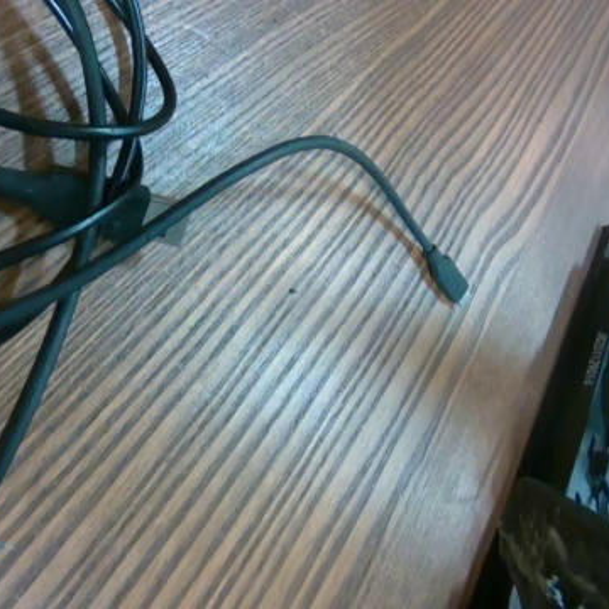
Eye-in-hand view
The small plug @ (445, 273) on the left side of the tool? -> Nope
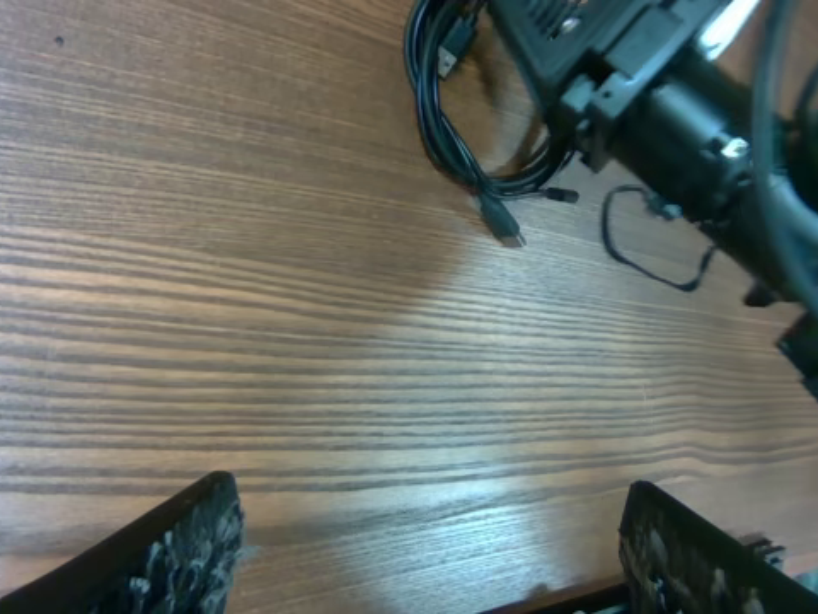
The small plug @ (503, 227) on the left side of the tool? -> Nope
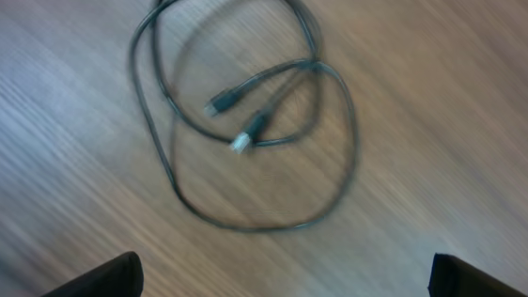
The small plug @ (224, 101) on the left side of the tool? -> Yep
